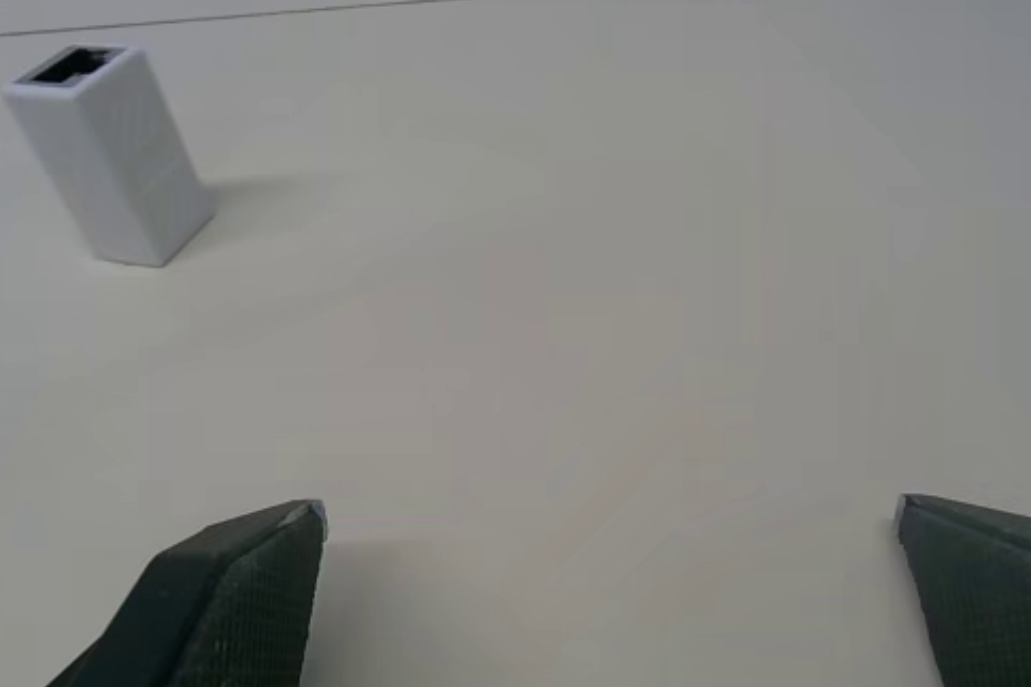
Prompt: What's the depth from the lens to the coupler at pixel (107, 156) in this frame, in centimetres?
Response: 13.7 cm or so.

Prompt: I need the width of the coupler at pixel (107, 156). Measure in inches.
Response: The coupler at pixel (107, 156): about 0.9 in.

